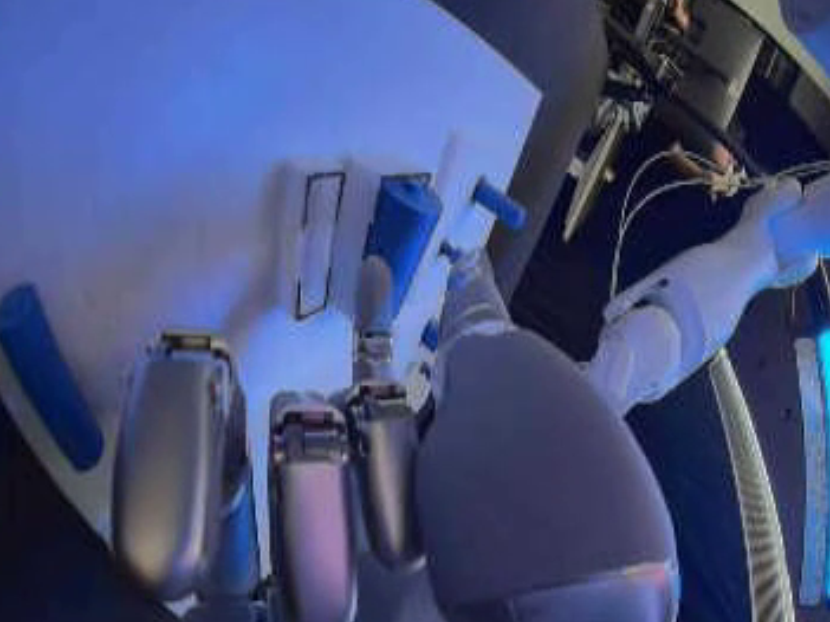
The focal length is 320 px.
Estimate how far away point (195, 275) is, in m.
0.091
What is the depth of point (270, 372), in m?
0.150
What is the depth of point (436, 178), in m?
0.190
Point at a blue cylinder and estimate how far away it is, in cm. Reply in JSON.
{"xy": [407, 214], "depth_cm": 13.1}
